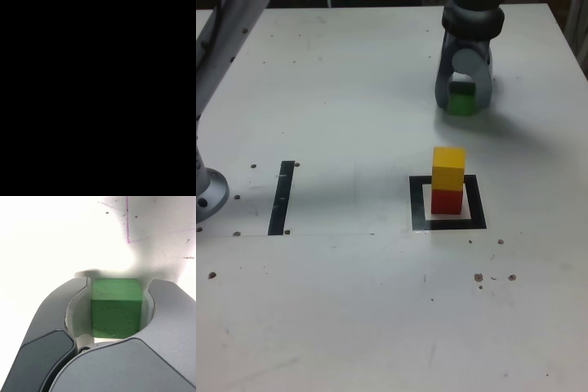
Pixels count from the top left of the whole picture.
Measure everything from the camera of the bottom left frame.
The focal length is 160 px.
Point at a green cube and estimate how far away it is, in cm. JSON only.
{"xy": [116, 308], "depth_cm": 11.2}
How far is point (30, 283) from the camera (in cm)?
16.3
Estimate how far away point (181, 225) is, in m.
0.116
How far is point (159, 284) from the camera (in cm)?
9.5
